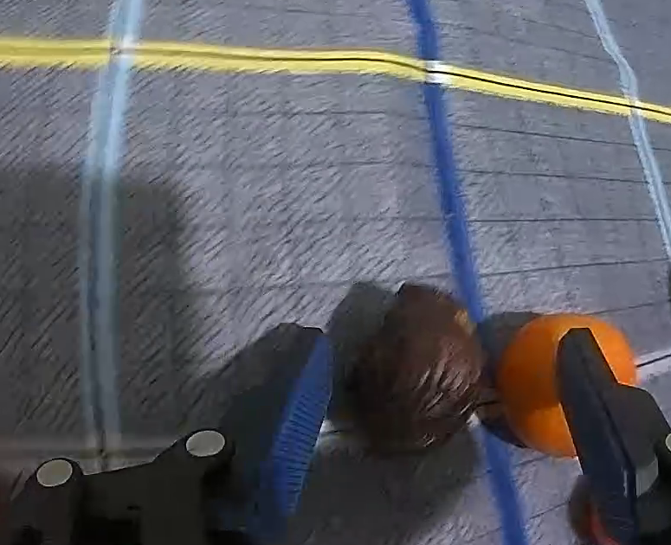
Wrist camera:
Does point x=149, y=477 appear deeper in the image than the dark brown fruit seen at x=419, y=379? Answer in JSON.

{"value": false}

Please tell me the depth of point x=140, y=288 as seen from the camera. Give it in cm. Round it. Answer in JSON.

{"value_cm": 13}

nearer the camera? point x=268, y=100 or point x=75, y=314
Answer in JSON.

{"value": "point x=75, y=314"}

Distance of point x=35, y=50 from the lens? Give it in cm. Round it. Answer in JSON.

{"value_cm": 13}

